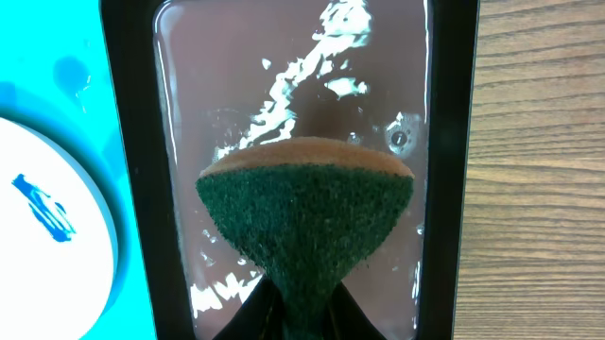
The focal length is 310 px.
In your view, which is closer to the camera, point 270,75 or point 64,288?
point 270,75

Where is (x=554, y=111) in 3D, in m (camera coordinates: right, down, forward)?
(0.161, -0.036, 0.192)

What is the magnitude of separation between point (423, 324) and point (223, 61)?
0.753ft

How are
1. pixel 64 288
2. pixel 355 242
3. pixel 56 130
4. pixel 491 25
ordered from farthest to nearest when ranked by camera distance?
pixel 64 288 > pixel 56 130 > pixel 491 25 > pixel 355 242

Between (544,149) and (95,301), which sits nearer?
(544,149)

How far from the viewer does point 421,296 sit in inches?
8.66

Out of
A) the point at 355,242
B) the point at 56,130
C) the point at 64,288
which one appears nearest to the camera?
the point at 355,242

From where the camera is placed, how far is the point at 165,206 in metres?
0.204

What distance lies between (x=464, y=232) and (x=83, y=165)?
0.888 ft

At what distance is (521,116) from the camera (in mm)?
194

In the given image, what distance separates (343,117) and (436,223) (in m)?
0.091

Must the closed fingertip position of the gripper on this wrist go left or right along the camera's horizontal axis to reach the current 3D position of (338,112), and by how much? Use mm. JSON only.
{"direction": "right", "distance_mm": 25}

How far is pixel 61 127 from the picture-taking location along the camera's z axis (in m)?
0.206

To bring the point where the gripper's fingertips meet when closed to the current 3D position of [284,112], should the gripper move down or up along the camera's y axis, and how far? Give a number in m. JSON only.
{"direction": "up", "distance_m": 0.071}

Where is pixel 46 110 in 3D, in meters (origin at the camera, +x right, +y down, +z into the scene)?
(-0.170, -0.040, 0.204)

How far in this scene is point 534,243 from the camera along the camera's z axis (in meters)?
0.213

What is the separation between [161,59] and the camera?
0.191 m

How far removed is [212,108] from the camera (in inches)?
7.78

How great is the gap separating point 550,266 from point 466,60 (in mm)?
168

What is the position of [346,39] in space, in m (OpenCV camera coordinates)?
(0.028, -0.078, 0.185)

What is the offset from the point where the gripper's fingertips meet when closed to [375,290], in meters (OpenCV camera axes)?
(0.056, 0.054, 0.128)

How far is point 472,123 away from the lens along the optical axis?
196 millimetres

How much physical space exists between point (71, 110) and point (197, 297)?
0.158 meters

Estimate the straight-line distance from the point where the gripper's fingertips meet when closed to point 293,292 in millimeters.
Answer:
22

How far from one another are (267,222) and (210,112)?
14.5cm

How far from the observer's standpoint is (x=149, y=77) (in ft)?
0.615

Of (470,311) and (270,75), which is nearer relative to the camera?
(270,75)
